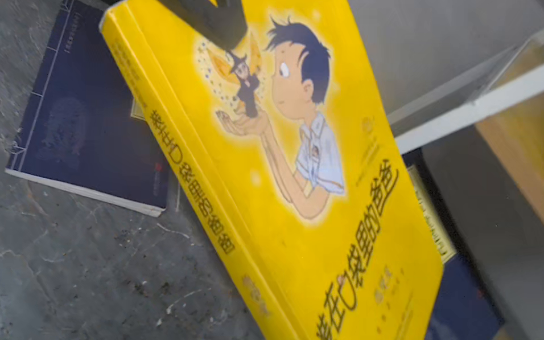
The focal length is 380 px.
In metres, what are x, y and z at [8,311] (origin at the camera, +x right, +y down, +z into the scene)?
(-0.173, 0.090, 0.223)

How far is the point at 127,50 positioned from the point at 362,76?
0.515 ft

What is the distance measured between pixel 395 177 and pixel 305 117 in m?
0.09

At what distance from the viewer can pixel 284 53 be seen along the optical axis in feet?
0.64

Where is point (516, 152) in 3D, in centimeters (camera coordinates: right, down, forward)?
(13.9, -1.1, 27.7)

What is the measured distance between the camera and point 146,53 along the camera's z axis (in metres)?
0.13

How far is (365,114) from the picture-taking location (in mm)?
246

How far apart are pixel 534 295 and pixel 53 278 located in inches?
25.61

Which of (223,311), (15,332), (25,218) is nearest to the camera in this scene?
(15,332)

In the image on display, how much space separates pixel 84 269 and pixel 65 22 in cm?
21.6

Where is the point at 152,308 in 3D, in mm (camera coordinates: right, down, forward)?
(-95, 103, 293)

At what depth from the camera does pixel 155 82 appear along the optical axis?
0.444 feet

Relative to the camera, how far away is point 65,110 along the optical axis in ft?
0.95

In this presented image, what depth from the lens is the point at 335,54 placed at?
0.751ft

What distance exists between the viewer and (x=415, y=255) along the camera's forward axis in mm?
267

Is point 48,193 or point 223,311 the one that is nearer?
point 48,193

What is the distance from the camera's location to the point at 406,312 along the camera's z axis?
0.808ft

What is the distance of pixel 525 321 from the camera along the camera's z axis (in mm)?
671

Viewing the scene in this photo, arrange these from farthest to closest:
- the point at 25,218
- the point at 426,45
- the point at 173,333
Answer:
1. the point at 426,45
2. the point at 173,333
3. the point at 25,218

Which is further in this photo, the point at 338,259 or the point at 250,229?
the point at 338,259

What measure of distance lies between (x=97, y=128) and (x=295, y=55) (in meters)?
0.19

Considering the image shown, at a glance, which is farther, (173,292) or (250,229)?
(173,292)

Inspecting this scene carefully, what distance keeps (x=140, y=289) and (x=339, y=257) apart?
16.8cm
